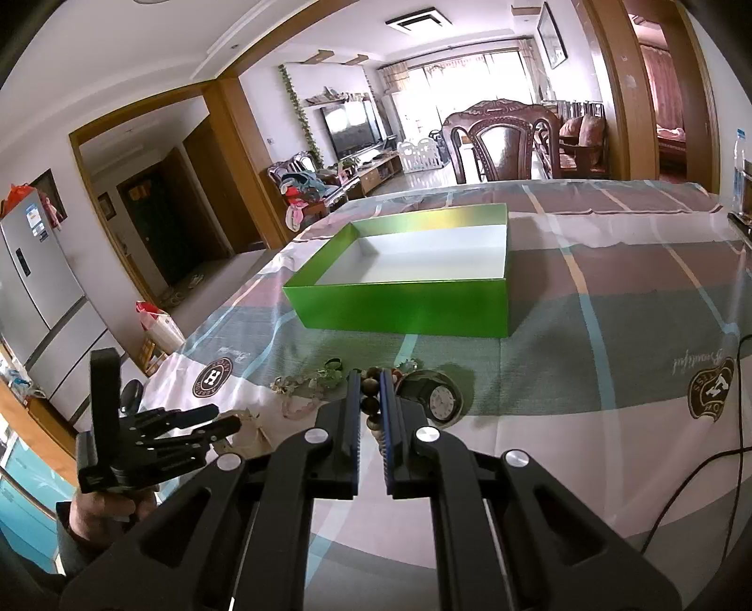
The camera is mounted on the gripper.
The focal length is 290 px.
Could you tell me the width of the green box? Give it in mm. Reply in plain English.

roughly 291 millimetres

Range to the green box? Give it in mm. Reply in plain English.

Maybe 421 millimetres.

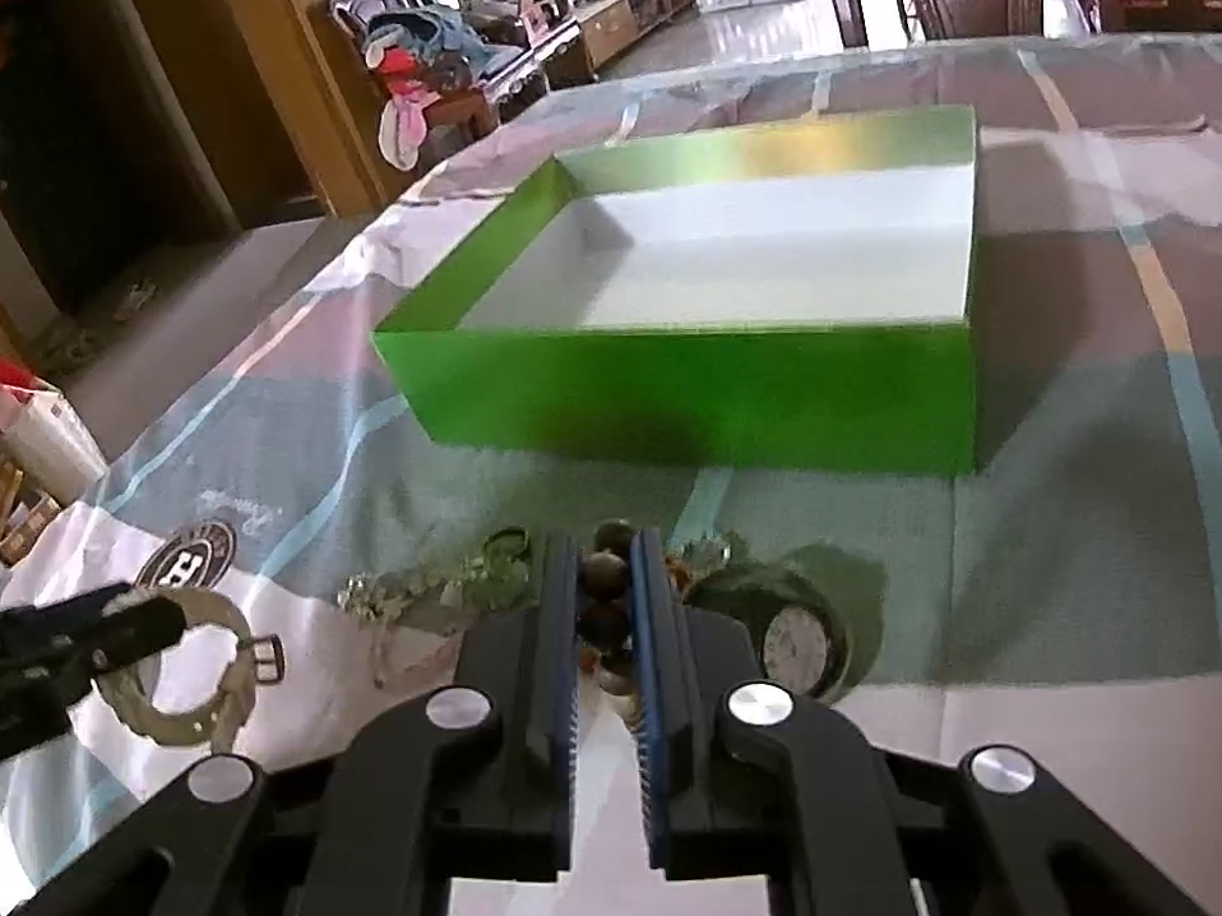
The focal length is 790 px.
Range to the green box? Give it in mm. Reply in plain English.

Maybe 426 millimetres.

